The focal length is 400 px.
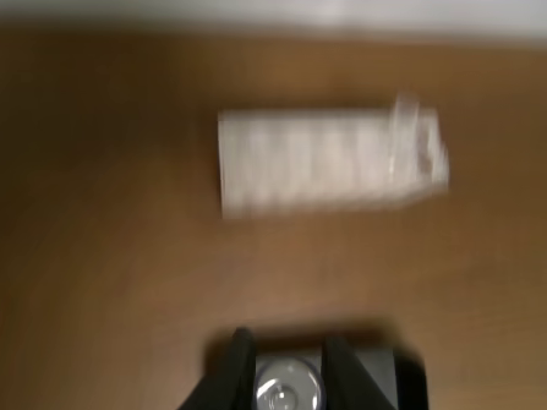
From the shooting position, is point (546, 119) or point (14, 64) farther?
point (546, 119)

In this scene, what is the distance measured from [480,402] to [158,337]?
12.31 inches

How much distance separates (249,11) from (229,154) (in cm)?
17.1

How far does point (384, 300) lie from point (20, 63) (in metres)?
0.416

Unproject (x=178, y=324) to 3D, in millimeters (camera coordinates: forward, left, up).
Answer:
(355, 85, -107)

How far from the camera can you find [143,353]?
1.139 ft

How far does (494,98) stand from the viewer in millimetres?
447

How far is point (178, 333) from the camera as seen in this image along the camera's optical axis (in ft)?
1.161

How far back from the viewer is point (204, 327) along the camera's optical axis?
0.358 meters

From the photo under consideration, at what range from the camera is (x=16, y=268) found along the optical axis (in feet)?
1.139

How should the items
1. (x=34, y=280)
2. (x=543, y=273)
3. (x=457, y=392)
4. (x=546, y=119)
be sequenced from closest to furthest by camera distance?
(x=34, y=280), (x=457, y=392), (x=543, y=273), (x=546, y=119)

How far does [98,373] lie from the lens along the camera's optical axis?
34.0cm

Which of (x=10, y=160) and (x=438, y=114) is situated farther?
(x=438, y=114)

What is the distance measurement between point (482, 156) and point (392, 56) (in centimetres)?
14.9

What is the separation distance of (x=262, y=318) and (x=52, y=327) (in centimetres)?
18.1

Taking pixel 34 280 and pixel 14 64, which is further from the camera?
pixel 14 64

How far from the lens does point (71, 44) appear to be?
0.390 metres

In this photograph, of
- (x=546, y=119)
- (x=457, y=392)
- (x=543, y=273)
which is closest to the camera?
(x=457, y=392)

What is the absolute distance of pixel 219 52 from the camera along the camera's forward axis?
410 millimetres

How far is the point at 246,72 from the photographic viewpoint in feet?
1.344

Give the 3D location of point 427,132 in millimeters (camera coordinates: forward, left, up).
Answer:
(329, -130, 61)

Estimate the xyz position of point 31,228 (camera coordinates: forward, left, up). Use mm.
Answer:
(355, 213, -21)

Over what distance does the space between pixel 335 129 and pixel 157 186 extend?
0.578ft
